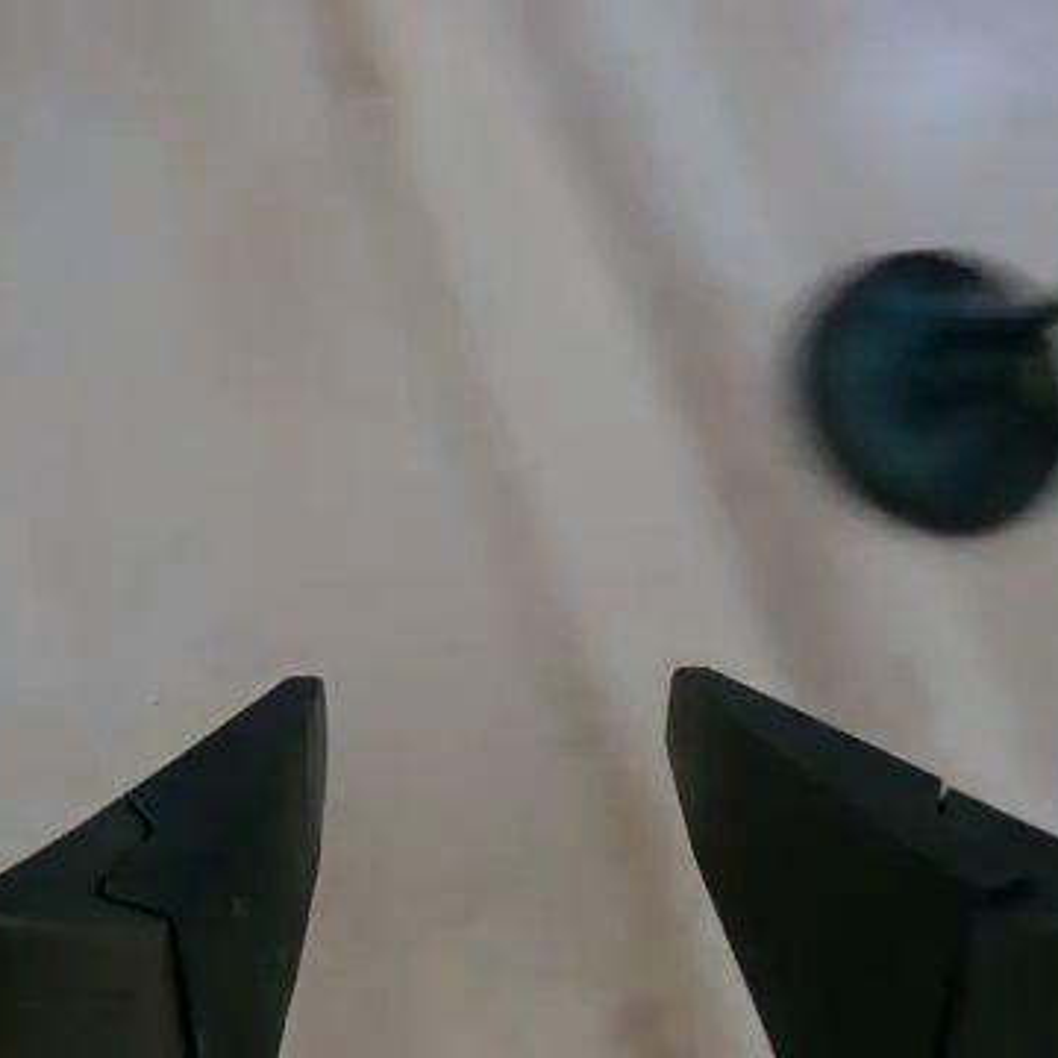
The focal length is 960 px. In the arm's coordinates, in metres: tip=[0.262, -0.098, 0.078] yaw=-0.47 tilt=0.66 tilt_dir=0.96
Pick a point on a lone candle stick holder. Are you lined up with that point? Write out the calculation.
Lone candle stick holder: at (938, 389)
Spot straight below the gripper: (406, 764)
Gap right in the picture ≈ 0.132 m
Gap up in the picture ≈ 0.089 m
Picture right, in the arm's axes = (cos(yaw), sin(yaw)) = (cos(-0.47), sin(-0.47)) = (0.892, -0.453)
Picture up, in the arm's axes = (-sin(yaw), cos(yaw)) = (0.453, 0.892)
Move = gap right × picture right + gap up × picture up = 0.132 × (0.892, -0.453) + 0.089 × (0.453, 0.892) = (0.158, 0.020) m
Target = tip + move = (0.262, -0.098) + (0.158, 0.020) = (0.420, -0.078) m
Length of the move = √(0.158² + 0.020²) = 0.159 m
Lined up (within 0.02 m)? 0.159 ≥ 0.02, so no
